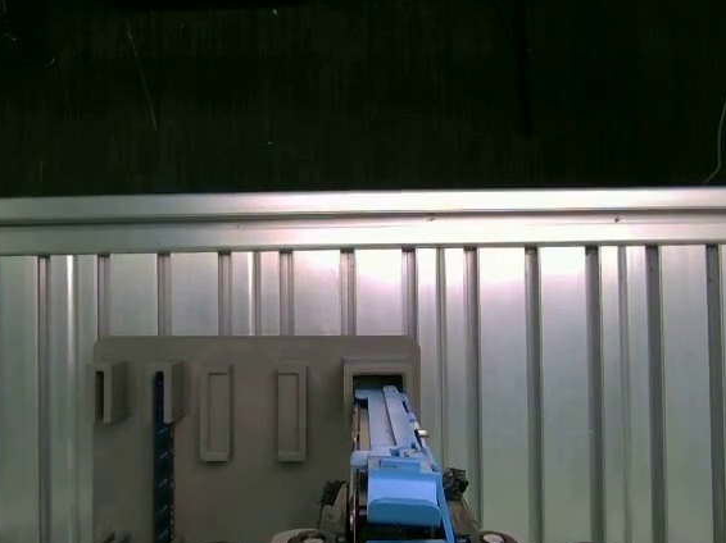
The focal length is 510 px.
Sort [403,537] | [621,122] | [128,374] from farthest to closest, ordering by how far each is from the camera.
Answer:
[621,122]
[128,374]
[403,537]

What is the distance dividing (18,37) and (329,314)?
4.154 ft

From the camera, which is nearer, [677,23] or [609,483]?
[609,483]

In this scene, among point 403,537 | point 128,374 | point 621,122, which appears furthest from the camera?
point 621,122

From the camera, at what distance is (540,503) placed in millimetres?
321

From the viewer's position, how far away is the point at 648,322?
0.328 meters

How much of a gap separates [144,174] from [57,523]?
3.143ft

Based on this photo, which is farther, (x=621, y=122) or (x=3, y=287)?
(x=621, y=122)

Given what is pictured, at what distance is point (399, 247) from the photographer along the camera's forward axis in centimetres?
32.9

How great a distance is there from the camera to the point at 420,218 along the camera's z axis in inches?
12.97

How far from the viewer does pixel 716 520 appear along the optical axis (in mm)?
321

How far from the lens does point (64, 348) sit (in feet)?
1.059

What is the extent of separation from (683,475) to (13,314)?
44.7 centimetres

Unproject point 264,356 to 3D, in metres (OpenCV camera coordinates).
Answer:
(-0.061, 0.053, 0.313)

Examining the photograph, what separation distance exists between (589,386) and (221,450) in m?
0.237

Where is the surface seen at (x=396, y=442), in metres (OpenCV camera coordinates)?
(0.012, 0.059, 0.172)

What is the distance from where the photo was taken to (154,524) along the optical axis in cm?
28.9

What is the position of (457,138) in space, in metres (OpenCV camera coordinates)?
(0.211, -0.297, 1.150)

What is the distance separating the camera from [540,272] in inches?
12.95

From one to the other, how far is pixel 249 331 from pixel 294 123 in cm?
91.1

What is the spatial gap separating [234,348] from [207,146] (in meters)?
0.938

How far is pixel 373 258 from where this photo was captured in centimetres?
32.8

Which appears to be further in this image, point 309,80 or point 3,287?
point 309,80
